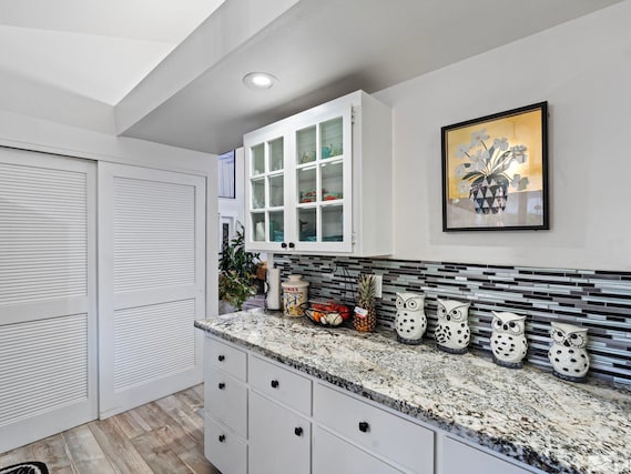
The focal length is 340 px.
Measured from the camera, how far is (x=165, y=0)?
1776mm

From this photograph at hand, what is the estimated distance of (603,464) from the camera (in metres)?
0.82

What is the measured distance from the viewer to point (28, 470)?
76.3 inches

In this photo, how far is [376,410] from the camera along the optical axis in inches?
46.8

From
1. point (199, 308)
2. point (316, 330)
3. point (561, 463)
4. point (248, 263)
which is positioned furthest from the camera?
point (248, 263)

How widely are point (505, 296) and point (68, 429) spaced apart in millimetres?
2929

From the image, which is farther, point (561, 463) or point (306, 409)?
point (306, 409)

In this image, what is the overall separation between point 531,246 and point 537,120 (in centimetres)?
51

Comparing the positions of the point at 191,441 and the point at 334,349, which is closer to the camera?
the point at 334,349

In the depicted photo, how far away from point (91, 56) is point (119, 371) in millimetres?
2269

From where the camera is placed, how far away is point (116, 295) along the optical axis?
101 inches

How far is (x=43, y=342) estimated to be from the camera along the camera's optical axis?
2.24 metres

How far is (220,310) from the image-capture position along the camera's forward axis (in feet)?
12.2

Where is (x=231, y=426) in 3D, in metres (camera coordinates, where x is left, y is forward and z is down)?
(0.45, 1.79, 1.01)

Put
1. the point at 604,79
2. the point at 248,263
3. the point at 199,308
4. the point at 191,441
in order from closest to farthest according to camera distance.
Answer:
the point at 604,79 → the point at 191,441 → the point at 199,308 → the point at 248,263

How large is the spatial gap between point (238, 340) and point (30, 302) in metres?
1.57

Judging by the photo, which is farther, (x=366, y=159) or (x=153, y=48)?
(x=153, y=48)

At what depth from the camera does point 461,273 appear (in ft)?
5.39

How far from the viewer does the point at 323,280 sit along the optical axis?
2.26 metres

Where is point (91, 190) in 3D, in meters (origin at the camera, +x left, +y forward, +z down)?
(1.66, 2.45, -0.35)

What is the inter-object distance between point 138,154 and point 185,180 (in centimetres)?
45

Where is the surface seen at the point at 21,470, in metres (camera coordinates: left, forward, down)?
(1.73, 1.93, 1.37)

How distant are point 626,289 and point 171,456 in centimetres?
248
